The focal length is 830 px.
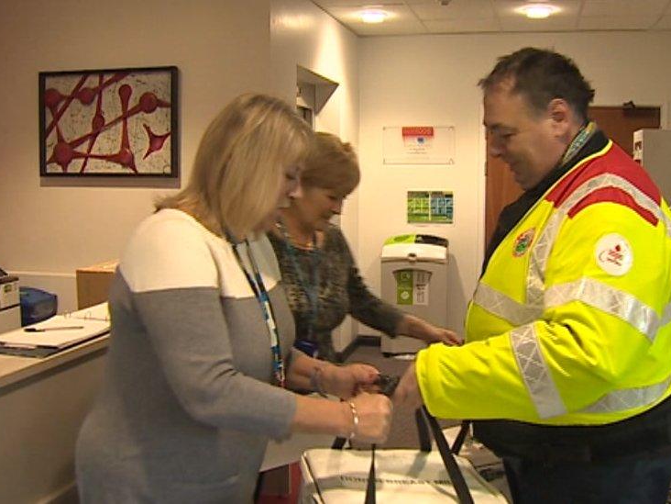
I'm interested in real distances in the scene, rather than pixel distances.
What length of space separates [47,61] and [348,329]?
10.1 feet

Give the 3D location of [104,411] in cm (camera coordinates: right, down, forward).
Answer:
(-41, 28, 149)

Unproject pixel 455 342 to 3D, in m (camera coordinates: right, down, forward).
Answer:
(0.30, 0.23, 2.08)

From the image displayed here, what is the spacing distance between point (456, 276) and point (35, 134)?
351 cm

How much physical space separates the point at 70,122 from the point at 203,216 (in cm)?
386

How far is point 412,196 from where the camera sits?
273 inches

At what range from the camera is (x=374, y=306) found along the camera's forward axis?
241 centimetres

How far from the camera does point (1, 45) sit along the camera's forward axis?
5.15 metres

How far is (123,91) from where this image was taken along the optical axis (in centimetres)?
488

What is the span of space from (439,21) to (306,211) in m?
4.30

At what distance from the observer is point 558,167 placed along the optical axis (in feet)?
5.03

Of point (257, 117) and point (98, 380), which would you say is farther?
point (98, 380)

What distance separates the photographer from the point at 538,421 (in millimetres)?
1413

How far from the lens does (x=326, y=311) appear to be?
7.41ft

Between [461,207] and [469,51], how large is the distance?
1.26 meters

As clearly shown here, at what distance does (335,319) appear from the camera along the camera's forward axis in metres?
2.31

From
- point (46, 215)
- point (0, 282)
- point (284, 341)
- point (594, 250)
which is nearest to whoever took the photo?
point (594, 250)

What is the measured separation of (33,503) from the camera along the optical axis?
2239mm

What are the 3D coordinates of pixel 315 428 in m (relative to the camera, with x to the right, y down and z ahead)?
(-0.03, 0.30, 1.43)

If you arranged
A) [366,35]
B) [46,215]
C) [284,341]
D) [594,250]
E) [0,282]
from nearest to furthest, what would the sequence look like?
[594,250]
[284,341]
[0,282]
[46,215]
[366,35]

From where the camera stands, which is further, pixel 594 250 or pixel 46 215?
pixel 46 215

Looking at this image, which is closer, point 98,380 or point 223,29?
point 98,380

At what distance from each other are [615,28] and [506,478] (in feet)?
18.0
